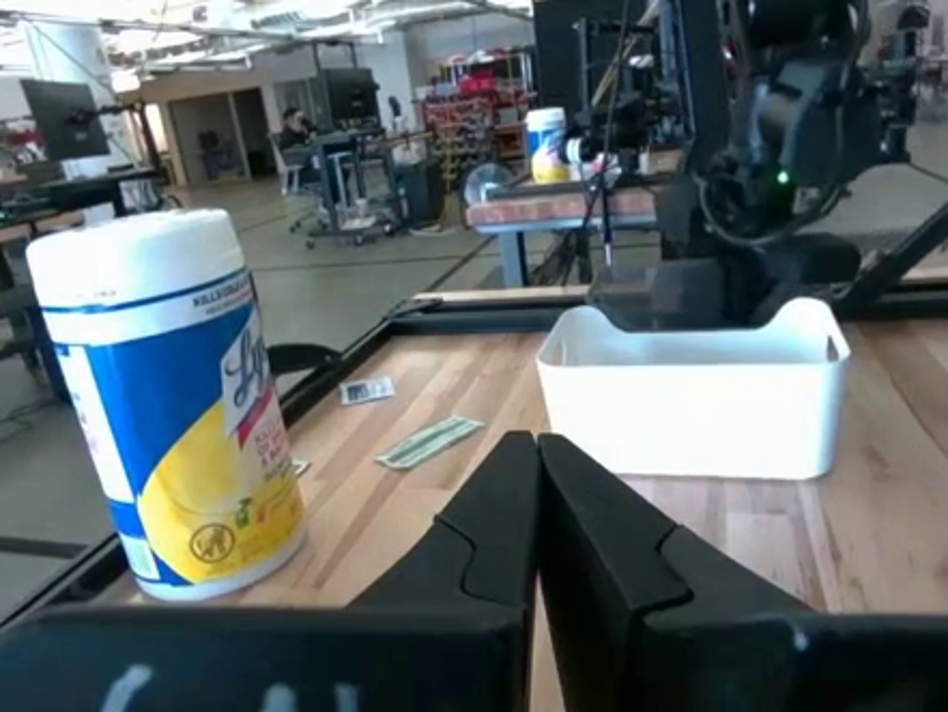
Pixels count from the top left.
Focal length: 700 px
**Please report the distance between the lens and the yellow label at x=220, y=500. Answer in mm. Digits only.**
380

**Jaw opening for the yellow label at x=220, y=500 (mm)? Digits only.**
84

